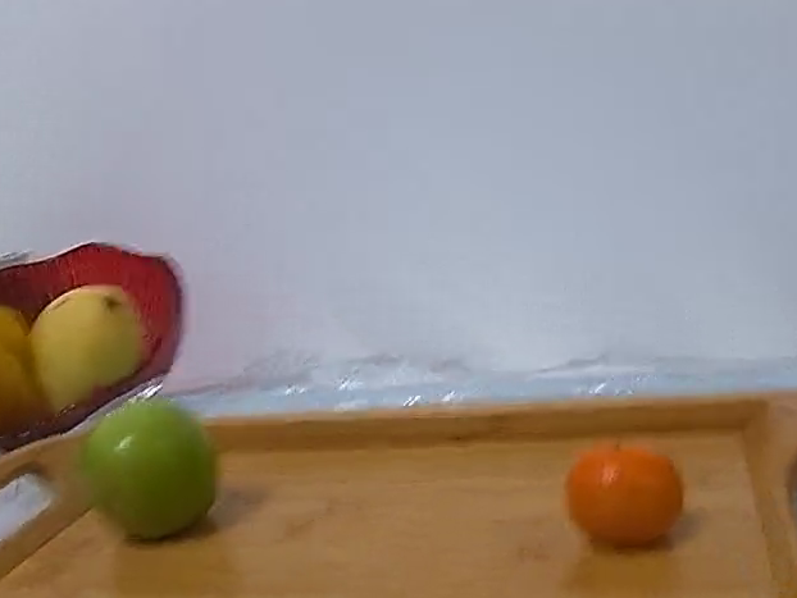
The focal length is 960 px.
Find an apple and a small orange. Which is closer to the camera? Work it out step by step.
Apple: at (146, 460), depth ≈ 37.0 cm
Small orange: at (623, 494), depth ≈ 32.5 cm
Comparison: 32.5 < 37.0
Closer: small orange
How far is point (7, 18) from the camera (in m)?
0.80
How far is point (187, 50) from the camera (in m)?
0.77
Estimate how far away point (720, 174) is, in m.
0.72
